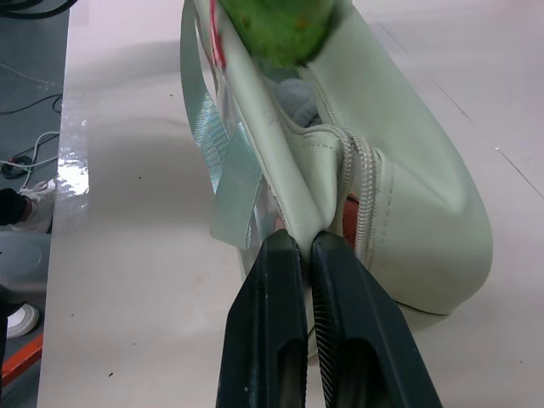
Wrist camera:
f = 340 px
Q1. Need to know if the point at 442,172 is further from the camera than the point at 110,246. Answer yes or no.
A1. No

Q2. quick q: the point at 150,302 under 0.4 m from the cam? Answer yes or no.
A2. Yes

Q3. Range to the zipper at 364,185?
A3. 0.105 m

